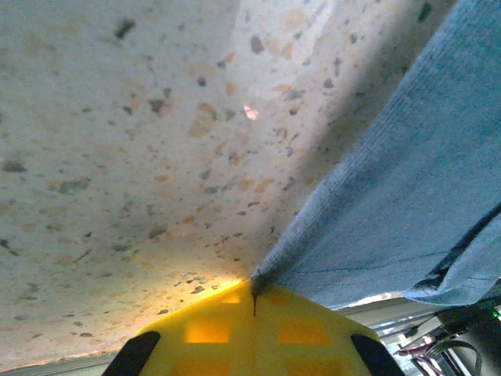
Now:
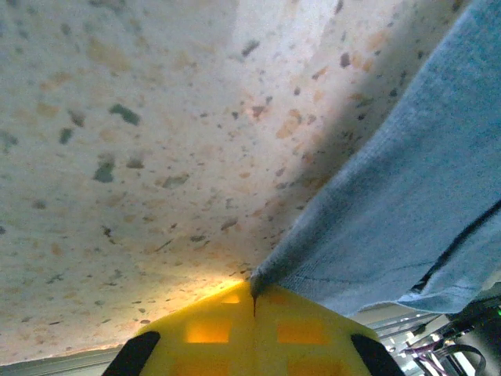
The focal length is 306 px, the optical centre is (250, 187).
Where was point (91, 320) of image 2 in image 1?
[17, 336]
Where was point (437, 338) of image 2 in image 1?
[429, 340]
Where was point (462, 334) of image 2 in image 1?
[456, 335]
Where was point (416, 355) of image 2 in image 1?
[411, 356]
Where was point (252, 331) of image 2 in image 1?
on the gripper
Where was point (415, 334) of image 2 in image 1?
[407, 336]
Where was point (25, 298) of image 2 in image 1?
out of view
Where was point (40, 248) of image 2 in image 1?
out of view
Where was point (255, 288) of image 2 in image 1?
on the gripper
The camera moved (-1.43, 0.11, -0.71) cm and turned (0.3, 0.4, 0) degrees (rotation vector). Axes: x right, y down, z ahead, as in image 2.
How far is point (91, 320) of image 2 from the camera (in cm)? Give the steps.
In image 1: (17, 336)
Lens distortion: small
With the camera's turn undone = (17, 336) rotated by (-0.3, -0.4, 0) degrees = (13, 339)
Parallax in x = 13 - 91 = -78 px
Pixels from centre = 13 - 250 = -237 px
Depth = (focal length * move right - pixels from centre * move ahead) / parallax = (306 * (-1.43) - (-237) * (-0.71)) / (-78) = (-437.58 - 168.27) / (-78) = -605.85 / (-78) = 7.8 cm
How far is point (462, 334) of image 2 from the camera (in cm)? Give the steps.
In image 1: (456, 335)
Lens distortion: small
With the camera's turn undone = (456, 335) rotated by (-0.3, -0.4, 0) degrees = (453, 336)
Parallax in x = 453 - 462 = -9 px, too small to triangulate
Estimated depth ≈ 34.4 cm
